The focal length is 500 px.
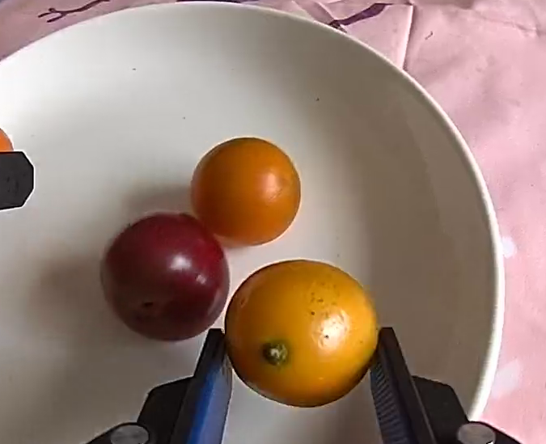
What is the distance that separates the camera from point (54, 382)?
0.510 ft

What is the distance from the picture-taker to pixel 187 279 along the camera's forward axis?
0.14 metres

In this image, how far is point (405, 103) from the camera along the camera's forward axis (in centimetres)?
17.6

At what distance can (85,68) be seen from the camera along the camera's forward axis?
0.727 feet

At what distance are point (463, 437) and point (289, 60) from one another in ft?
0.57

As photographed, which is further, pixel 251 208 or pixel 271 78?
pixel 271 78

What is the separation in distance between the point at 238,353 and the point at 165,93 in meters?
0.15

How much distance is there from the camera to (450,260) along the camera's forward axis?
0.478 ft

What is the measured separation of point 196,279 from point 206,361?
0.132 ft

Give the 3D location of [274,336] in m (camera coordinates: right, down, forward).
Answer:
(0.000, 0.024, 0.101)

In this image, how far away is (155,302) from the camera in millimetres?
138

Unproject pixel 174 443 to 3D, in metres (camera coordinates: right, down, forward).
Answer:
(-0.017, 0.037, 0.076)

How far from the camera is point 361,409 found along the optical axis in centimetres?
13.8

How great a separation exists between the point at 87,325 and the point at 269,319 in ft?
0.30

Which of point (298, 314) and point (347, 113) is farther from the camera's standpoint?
point (347, 113)

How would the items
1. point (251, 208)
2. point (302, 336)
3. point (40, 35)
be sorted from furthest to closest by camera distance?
point (40, 35) > point (251, 208) > point (302, 336)

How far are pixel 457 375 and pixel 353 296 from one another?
43 mm

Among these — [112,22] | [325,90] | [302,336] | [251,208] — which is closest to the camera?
[302,336]

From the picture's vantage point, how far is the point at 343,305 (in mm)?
105

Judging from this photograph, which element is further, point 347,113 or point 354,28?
point 354,28

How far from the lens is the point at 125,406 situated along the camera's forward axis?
0.15 meters

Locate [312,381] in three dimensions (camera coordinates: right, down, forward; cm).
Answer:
(0.8, 3.3, 10.0)

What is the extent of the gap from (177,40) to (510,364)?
0.644 ft
